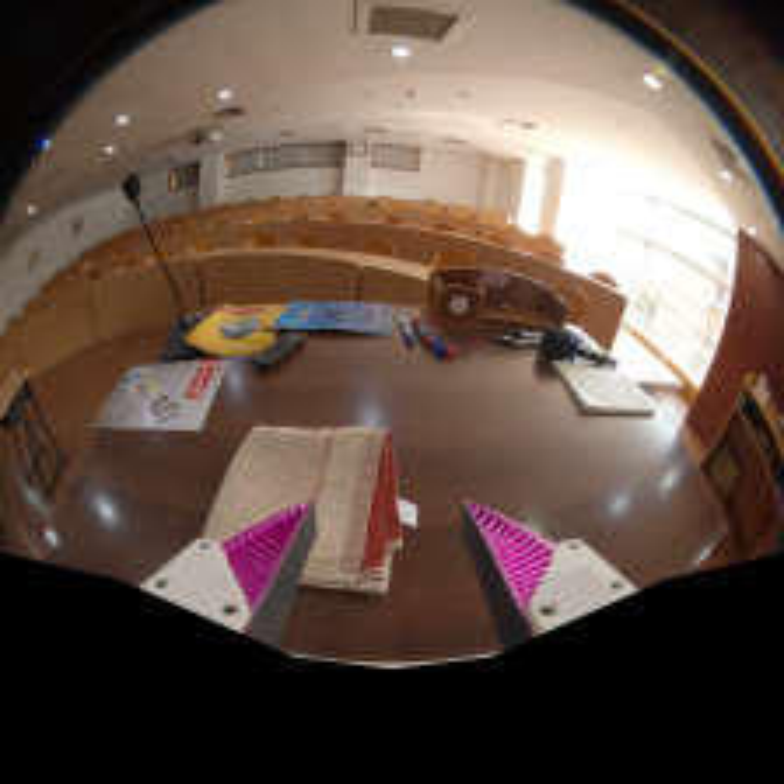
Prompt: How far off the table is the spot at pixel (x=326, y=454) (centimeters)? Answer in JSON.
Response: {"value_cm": 4.5}

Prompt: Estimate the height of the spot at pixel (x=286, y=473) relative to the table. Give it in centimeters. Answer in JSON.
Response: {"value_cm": 3.4}

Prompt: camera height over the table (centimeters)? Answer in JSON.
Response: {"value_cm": 30.6}

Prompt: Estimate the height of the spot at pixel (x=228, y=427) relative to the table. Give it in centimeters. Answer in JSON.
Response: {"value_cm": 0.0}

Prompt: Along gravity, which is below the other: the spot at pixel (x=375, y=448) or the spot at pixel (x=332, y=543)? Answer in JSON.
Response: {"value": "spot at pixel (x=332, y=543)"}

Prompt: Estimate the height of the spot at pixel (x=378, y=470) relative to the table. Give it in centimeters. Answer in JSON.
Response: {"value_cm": 4.7}

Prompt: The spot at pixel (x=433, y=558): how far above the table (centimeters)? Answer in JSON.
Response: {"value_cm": 0.0}

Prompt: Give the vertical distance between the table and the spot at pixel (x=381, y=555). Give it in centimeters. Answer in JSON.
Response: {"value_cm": 3.7}

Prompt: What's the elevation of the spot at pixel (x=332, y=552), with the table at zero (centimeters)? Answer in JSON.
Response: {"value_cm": 2.1}

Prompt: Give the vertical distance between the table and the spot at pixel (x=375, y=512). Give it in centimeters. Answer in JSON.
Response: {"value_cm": 3.8}

